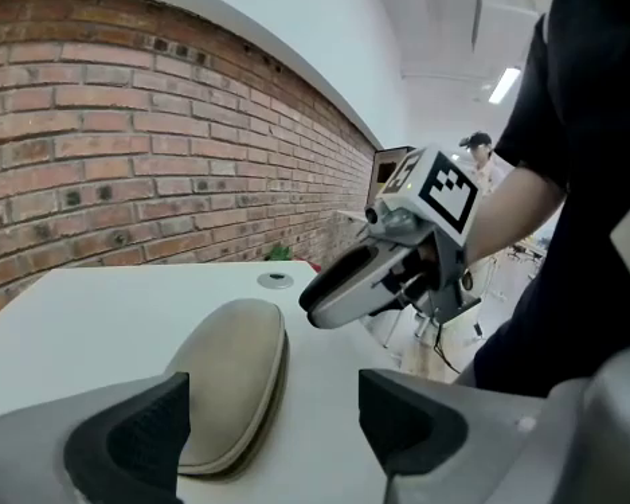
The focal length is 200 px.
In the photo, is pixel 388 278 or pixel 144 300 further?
pixel 144 300

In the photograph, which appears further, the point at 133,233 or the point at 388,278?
the point at 133,233

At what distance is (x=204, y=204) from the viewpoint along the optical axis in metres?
0.60

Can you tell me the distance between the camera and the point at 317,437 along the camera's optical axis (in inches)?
4.71

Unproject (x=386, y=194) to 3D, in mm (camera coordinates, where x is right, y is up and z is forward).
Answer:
(74, 60, 209)

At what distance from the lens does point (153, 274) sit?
0.30 m

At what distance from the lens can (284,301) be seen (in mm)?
297

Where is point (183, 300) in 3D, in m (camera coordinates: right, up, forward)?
(-0.191, -0.068, 0.250)

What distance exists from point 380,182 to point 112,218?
1478 mm

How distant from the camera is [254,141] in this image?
0.73 meters

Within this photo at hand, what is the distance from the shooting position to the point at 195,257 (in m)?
0.60

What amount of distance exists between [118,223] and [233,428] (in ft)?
1.82

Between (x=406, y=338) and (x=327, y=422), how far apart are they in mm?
1533

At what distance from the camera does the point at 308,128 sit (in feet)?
3.36

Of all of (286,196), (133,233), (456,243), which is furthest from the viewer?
(286,196)

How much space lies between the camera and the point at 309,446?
11.1 centimetres

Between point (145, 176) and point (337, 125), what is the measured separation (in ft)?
4.21

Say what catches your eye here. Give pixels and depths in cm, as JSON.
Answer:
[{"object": "case", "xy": [233, 379], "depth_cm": 9.7}]
